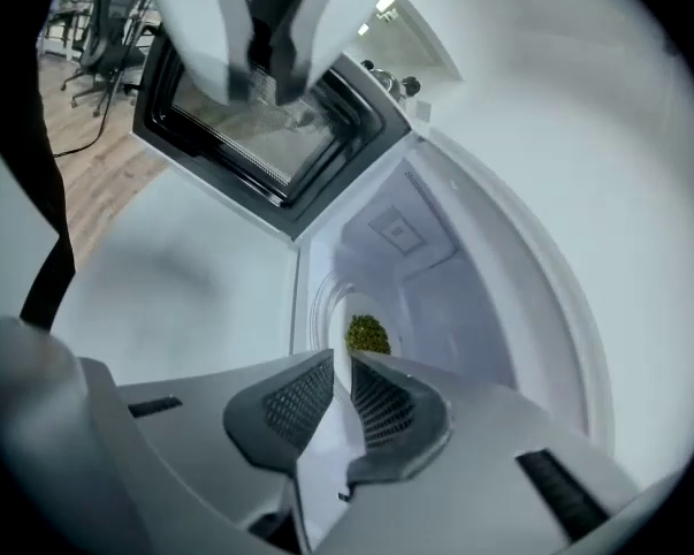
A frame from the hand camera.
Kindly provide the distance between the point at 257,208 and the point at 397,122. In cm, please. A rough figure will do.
That's roughly 22 centimeters.
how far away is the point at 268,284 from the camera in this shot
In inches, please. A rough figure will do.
9 inches, roughly.
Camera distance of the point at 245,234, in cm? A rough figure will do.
Estimated at 23 centimeters.
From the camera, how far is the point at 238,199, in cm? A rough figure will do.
Approximately 22 centimeters.
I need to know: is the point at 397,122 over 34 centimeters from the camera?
Nope.
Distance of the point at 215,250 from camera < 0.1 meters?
Nope.
